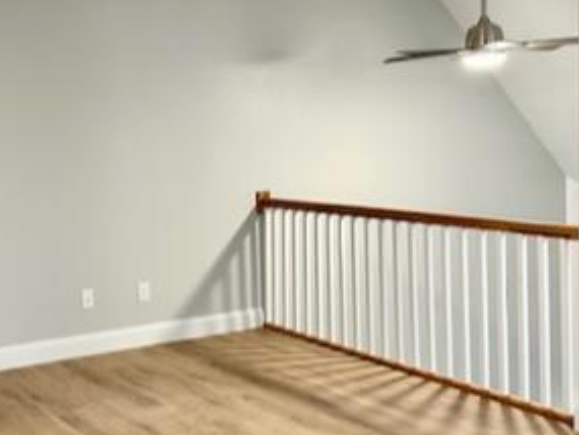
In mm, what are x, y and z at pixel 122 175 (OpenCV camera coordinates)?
(-1040, -260, 5381)

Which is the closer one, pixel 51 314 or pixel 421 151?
pixel 51 314

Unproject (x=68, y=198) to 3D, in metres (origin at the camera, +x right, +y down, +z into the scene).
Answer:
(-1.34, -0.12, 5.17)

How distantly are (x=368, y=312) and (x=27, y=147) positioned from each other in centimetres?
227

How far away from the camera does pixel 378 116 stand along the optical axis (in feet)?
21.7

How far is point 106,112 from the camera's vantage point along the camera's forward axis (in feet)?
17.4

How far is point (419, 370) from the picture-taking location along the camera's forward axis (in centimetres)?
490

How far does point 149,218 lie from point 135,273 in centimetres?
36

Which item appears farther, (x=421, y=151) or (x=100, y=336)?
(x=421, y=151)

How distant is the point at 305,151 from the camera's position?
20.5 ft

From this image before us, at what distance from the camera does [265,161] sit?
237 inches

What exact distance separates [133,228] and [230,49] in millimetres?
1376

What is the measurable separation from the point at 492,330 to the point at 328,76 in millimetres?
2419

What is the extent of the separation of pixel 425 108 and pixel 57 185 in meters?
3.04

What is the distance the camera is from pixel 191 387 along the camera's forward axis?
467 centimetres

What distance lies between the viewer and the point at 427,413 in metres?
4.26

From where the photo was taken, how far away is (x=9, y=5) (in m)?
4.90

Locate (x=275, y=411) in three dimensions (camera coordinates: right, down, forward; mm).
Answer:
(-76, 943, 4284)

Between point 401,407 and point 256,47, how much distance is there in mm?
2721

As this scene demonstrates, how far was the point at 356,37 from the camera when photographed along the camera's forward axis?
6.45m
